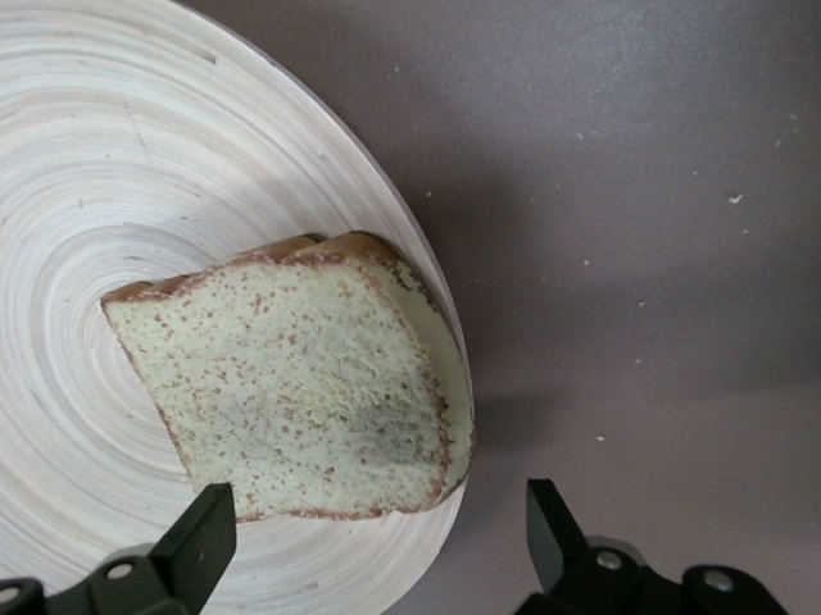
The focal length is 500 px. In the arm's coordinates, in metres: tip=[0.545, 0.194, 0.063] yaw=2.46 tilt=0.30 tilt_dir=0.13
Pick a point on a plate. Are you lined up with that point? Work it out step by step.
Plate: pixel (163, 153)
Going straight down, the gripper lands at: (391, 462)
Error right in the image ≈ -0.092 m
Error up in the image ≈ 0.106 m
Image right, in the arm's axes = (cos(yaw), sin(yaw)) = (cos(2.46), sin(2.46)) = (-0.777, 0.630)
Image up, in the arm's axes = (-sin(yaw), cos(yaw)) = (-0.630, -0.777)
Move = error right × image right + error up × image up = -0.092 × (-0.777, 0.630) + 0.106 × (-0.630, -0.777) = (0.005, -0.140) m
Goal = tip + move = (0.545, 0.194) + (0.005, -0.140) = (0.550, 0.054) m
Distance to move = √(0.005² + (-0.140)²) = 0.140 m
Lined up (within 0.02 m)? 0.140 ≥ 0.02, so no
